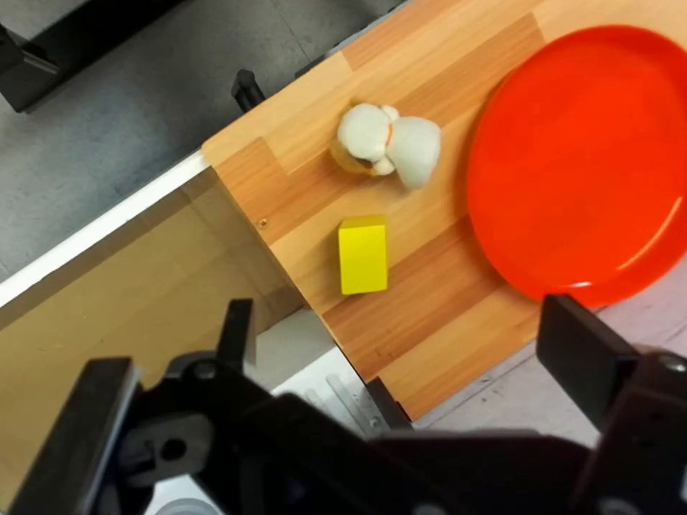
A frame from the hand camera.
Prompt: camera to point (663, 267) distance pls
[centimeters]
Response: 36.6 cm

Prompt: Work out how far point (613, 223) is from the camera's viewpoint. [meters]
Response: 0.368 m

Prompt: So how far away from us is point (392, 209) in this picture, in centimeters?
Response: 33.9 cm

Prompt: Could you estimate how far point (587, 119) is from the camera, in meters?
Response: 0.350 m

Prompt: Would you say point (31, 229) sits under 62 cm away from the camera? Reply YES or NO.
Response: NO

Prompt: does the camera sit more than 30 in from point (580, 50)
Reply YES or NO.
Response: NO

